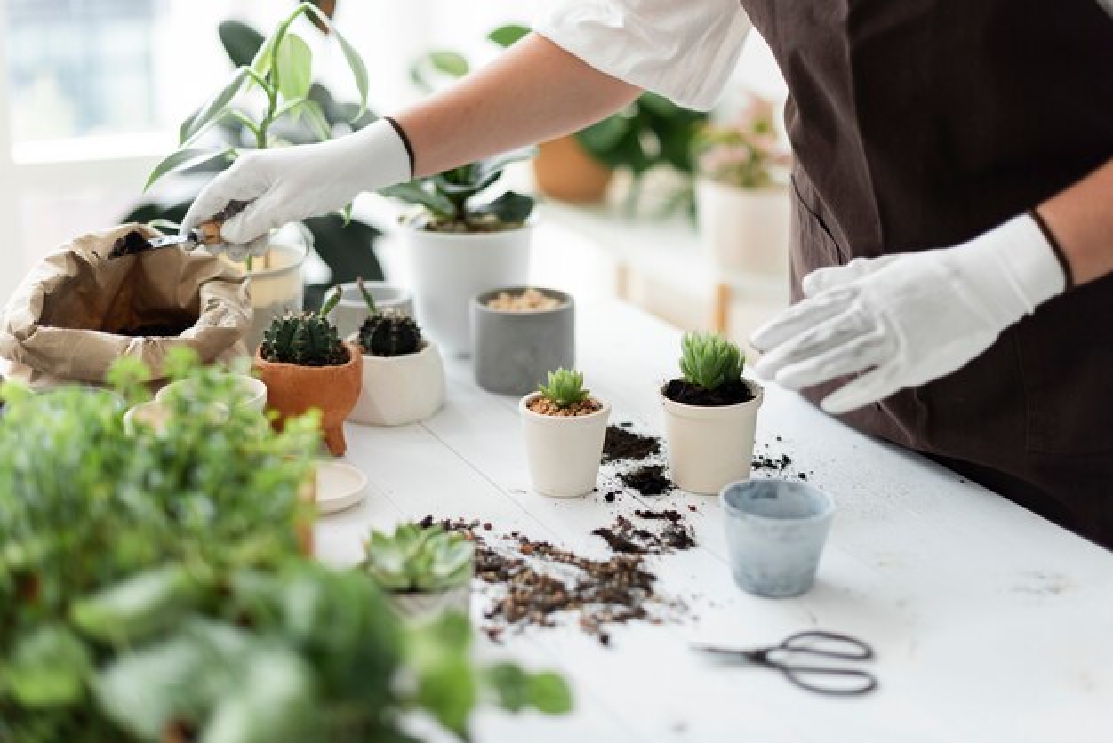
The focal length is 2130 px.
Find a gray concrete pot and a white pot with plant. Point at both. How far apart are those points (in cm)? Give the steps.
Gray concrete pot: at (521, 342), depth ≈ 179.2 cm
White pot with plant: at (463, 244), depth ≈ 186.6 cm
Gap across the image ≈ 10.2 cm
Depth gap = 186.6 − 179.2 = 7.4 cm
Total distance = √(gap across the image² + depth gap²) = √(10.2² + 7.4²) = 12.6 cm
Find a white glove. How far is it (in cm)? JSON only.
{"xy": [907, 315], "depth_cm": 145.9}
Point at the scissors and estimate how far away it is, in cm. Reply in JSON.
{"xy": [806, 660], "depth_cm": 138.9}
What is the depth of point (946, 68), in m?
1.560
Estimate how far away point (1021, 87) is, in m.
1.552
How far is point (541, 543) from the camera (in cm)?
151.9
